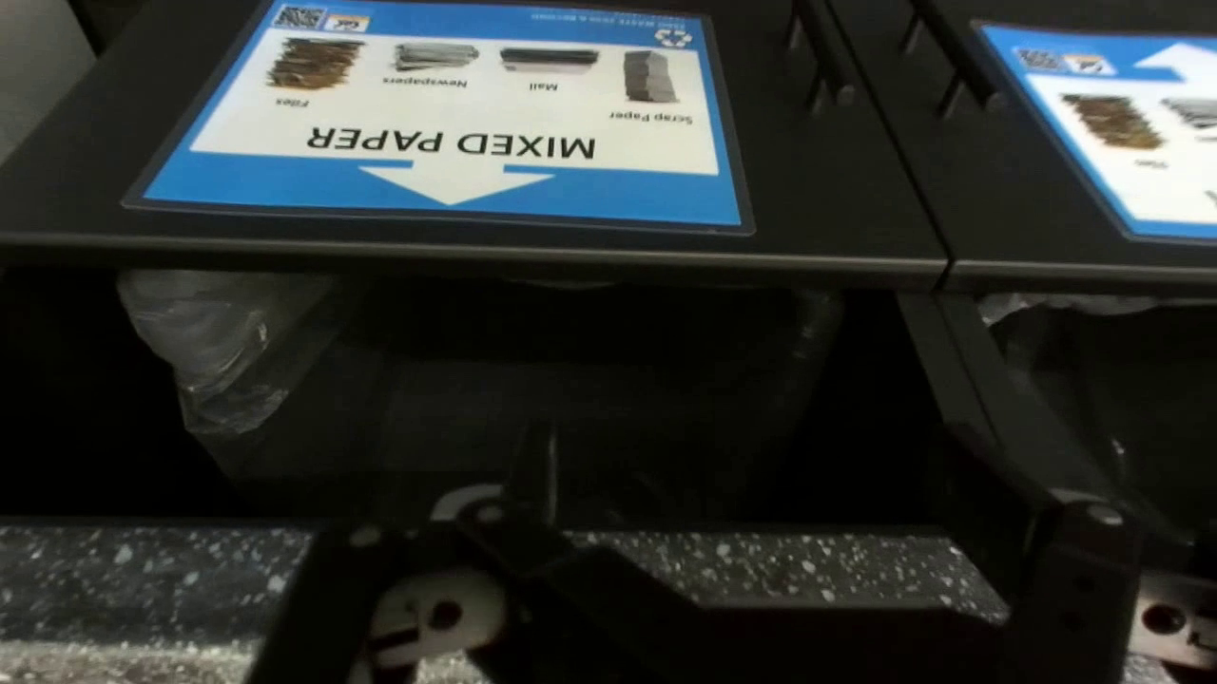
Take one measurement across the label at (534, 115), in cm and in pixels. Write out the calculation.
True size: about 28.4 cm
Endpoints: (204, 102), (729, 123)
Size in the image = sqrt((729 - 204)^2 + (123 - 102)^2) = 525 px
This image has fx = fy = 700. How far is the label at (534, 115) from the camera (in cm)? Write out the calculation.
Distance = focal length * true size / size in the image = 700 * 28.4 / 525 = 37.9 cm
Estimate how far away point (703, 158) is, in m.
0.367
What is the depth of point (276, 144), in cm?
35.3
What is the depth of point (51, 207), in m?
0.314
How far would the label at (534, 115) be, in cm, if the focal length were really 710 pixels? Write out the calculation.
Distance = focal length * true size / size in the image = 710 * 28.4 / 525 = 38.4 cm
